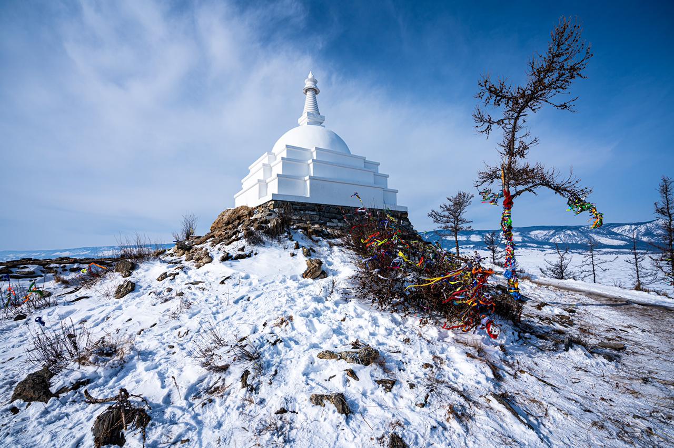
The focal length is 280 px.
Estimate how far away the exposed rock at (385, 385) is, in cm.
344.3
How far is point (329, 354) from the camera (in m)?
3.891
